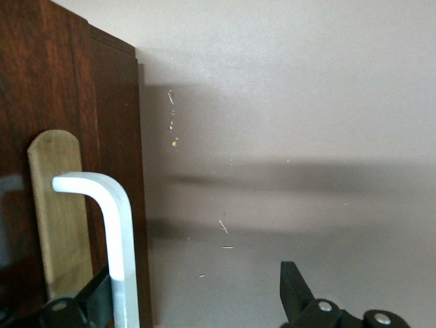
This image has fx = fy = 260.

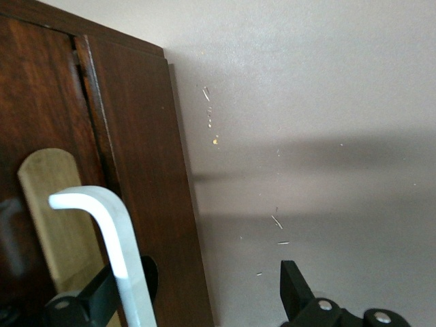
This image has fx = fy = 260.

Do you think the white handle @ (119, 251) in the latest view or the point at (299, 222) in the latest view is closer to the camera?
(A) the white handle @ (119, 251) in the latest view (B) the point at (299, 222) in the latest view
A

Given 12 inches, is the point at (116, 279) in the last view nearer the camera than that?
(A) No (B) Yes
B

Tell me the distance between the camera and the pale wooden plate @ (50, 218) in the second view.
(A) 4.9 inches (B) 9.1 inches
A

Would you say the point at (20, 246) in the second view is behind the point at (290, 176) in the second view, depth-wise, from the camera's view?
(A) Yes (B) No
B

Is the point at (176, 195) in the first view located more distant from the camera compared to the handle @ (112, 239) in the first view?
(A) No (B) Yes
B

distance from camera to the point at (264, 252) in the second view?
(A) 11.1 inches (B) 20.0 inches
A

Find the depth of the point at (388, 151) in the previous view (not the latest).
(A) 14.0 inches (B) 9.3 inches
B

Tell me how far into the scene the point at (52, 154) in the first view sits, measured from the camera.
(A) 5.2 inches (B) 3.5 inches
A

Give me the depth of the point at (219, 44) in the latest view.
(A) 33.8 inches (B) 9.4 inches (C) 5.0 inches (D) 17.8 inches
B

